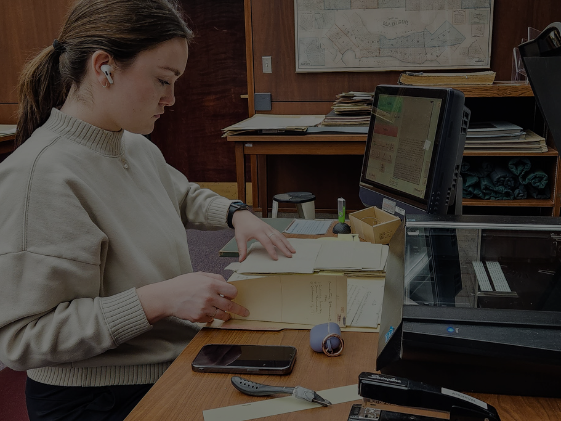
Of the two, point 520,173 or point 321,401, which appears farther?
point 520,173

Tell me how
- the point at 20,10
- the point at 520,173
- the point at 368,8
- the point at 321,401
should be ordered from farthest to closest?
1. the point at 20,10
2. the point at 368,8
3. the point at 520,173
4. the point at 321,401

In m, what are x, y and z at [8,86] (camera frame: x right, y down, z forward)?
(-2.09, -0.95, 4.24)

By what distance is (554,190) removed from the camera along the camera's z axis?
256cm

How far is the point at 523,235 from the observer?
1028mm

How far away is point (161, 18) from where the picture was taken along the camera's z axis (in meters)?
1.08

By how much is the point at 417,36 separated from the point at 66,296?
2.80 metres

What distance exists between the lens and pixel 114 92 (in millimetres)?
1073

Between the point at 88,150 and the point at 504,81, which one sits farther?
the point at 504,81

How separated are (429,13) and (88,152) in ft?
8.58

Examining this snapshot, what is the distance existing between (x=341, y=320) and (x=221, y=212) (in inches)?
23.3

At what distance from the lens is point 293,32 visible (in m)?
3.35

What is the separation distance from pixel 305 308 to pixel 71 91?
0.65 metres

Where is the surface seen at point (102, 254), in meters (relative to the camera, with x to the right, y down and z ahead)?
(-0.34, 0.08, 1.04)

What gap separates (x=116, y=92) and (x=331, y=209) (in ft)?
8.83

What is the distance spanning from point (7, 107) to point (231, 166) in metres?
1.80

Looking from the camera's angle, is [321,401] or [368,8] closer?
[321,401]

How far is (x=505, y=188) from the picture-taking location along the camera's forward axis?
8.55 feet

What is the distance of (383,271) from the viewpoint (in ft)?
4.03

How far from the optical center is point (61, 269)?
923mm

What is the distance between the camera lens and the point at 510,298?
781mm

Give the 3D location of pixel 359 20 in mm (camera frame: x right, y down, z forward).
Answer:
(473, -1131, 3249)

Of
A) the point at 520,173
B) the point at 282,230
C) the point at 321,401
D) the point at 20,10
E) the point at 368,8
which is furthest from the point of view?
the point at 20,10
